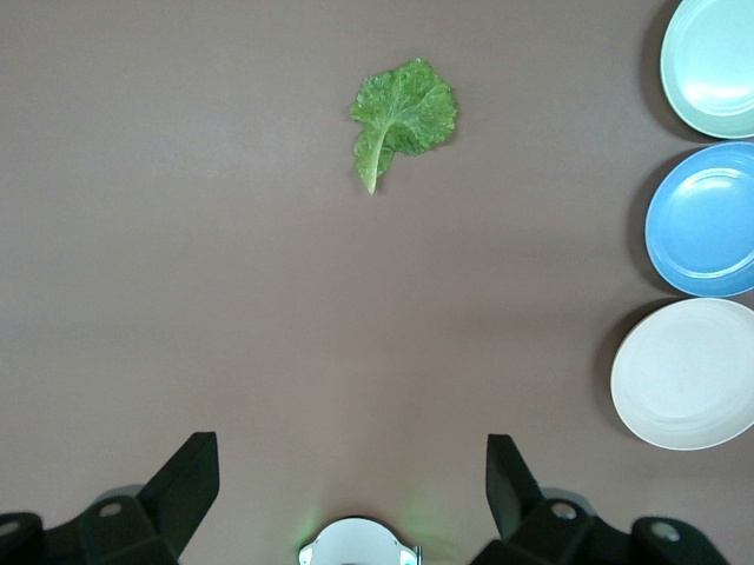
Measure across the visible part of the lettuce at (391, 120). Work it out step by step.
Actual size ≈ 13.6 cm
Opposite edges: (355, 147), (443, 82)
Size in pixels = √((443 - 355)² + (147 - 82)²) = 109 px
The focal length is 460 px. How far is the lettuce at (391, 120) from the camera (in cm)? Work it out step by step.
Distance from the camera = focal length · actual size / size in pixels = 460 · 13.6 / 109 = 57.4 cm
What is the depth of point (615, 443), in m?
0.68
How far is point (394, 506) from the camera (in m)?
0.72
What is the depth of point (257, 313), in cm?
65.6
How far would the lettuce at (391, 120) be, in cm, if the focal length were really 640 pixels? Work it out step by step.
Distance from the camera = focal length · actual size / size in pixels = 640 · 13.6 / 109 = 79.9 cm
